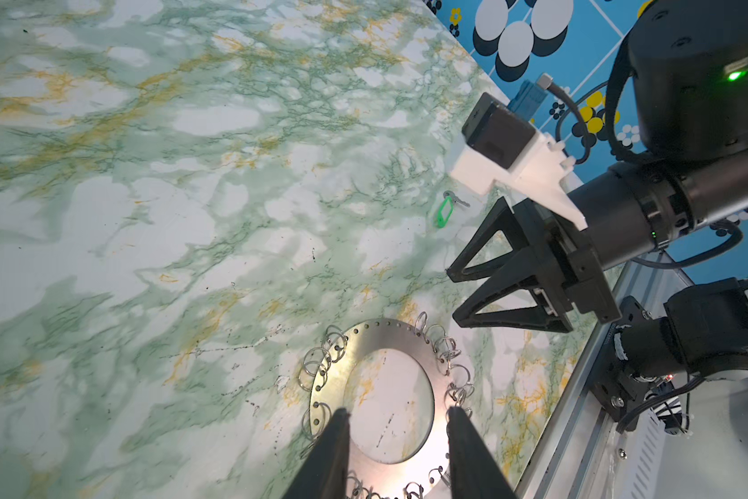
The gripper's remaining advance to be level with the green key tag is 13.2in.
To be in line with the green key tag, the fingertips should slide 3.0in right.
